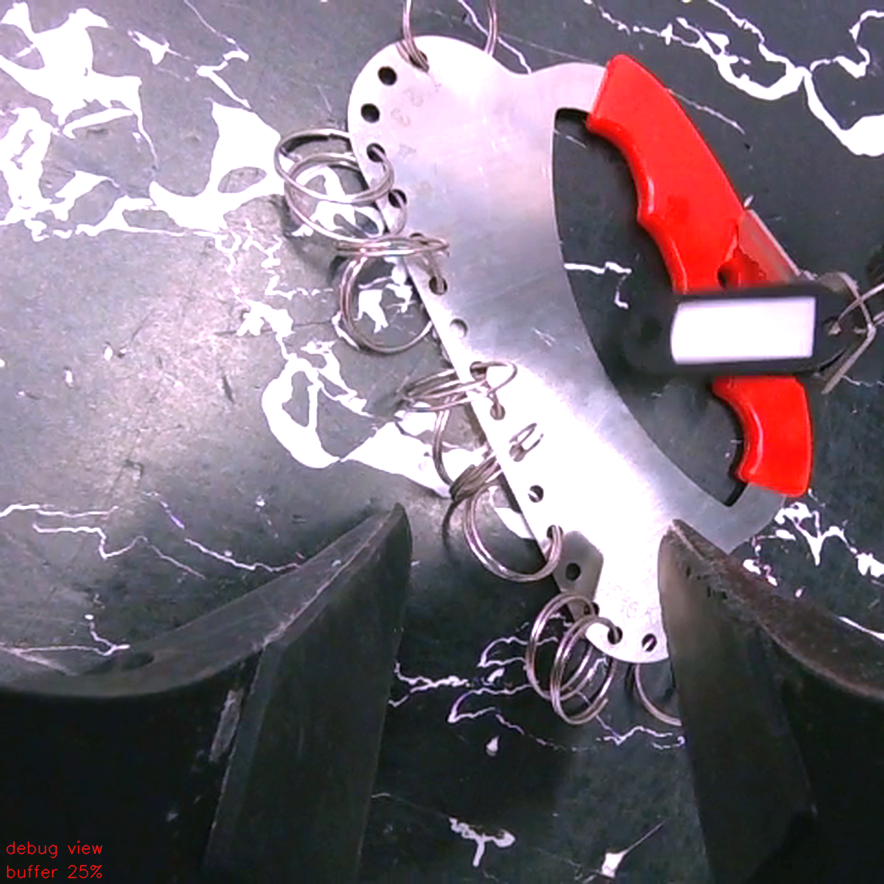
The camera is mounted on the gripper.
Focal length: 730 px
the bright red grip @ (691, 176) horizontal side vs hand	right
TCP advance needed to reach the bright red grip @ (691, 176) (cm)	8.6
